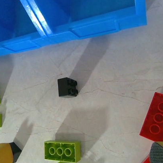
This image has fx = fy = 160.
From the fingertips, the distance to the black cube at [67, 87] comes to 7.0in.
